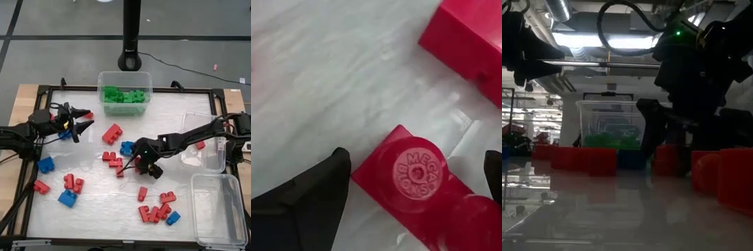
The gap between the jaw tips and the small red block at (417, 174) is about 2.7 cm.
